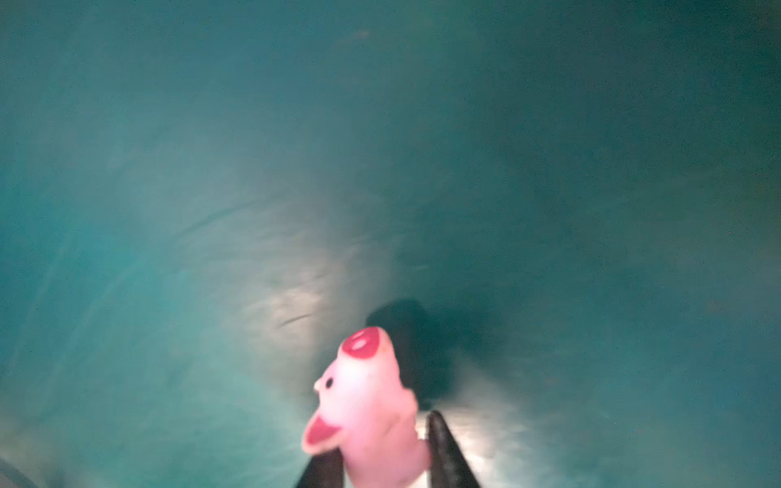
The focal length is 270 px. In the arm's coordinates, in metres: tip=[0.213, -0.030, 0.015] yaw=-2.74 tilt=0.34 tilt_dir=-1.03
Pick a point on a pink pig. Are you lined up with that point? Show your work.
Pink pig: at (362, 421)
Where the gripper would land: (385, 419)
Offset right in the picture ~ -0.005 m
Offset up in the picture ~ 0.014 m
Picture right, in the arm's axes = (cos(yaw), sin(yaw)) = (cos(-2.74), sin(-2.74)) = (-0.920, -0.391)
Picture up, in the arm's axes = (-sin(yaw), cos(yaw)) = (0.391, -0.920)
Move = offset right * picture right + offset up * picture up = -0.005 * (-0.920, -0.391) + 0.014 * (0.391, -0.920) = (0.010, -0.011) m
New position = tip + move = (0.213, -0.030) + (0.010, -0.011) = (0.223, -0.041) m
Distance to move = sqrt(0.010**2 + (-0.011)**2) = 0.015 m
Lined up (within 0.02 m)? 0.015 < 0.02, so yes
